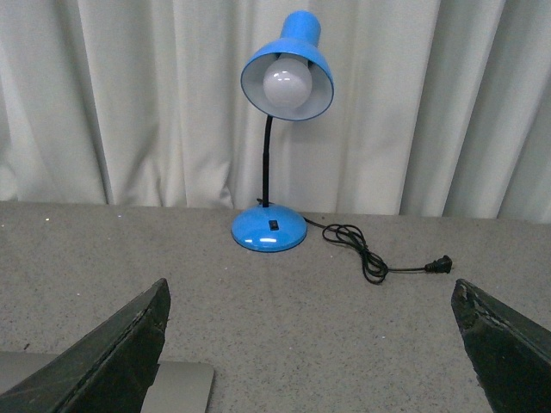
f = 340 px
How far do the arm's fingertips sit from the blue desk lamp in inches? No need to be exact. Answer in JSON. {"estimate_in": 14}
